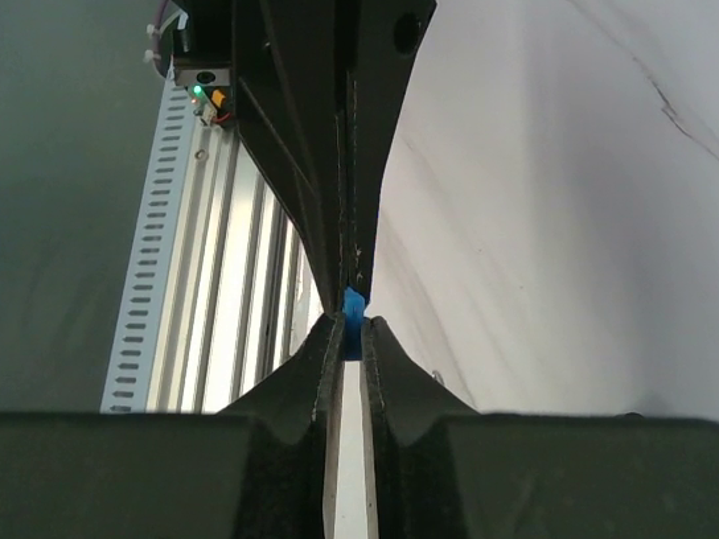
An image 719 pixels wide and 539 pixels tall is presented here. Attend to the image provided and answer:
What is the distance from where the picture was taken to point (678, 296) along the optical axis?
0.337 metres

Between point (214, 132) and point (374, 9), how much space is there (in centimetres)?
37.4

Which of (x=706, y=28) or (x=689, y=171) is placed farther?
(x=706, y=28)

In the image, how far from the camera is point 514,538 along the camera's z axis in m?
0.031

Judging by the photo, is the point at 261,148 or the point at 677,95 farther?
the point at 677,95

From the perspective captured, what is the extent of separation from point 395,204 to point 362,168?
267 millimetres

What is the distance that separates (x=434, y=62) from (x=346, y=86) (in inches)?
13.36

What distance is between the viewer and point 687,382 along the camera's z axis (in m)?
0.320

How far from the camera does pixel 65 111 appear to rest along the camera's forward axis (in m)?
0.525

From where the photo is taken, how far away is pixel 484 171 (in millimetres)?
396

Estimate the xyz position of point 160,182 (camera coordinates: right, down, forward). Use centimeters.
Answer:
(-17.7, -7.7, 46.2)

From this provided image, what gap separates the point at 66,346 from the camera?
432mm

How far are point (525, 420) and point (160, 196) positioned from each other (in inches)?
18.45

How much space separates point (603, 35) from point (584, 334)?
24.6 centimetres

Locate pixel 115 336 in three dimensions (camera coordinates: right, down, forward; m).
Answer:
(-0.198, 0.054, 0.422)

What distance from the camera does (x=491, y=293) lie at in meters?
0.366

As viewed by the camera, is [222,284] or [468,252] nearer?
[468,252]

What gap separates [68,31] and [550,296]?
1.890ft

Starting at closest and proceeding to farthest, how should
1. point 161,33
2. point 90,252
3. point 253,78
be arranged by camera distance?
point 253,78
point 90,252
point 161,33

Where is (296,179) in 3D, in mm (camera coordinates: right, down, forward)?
(-19, -28, 159)

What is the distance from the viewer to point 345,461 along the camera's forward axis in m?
0.352

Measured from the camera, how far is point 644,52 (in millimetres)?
397

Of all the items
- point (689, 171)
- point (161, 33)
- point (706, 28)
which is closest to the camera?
point (689, 171)
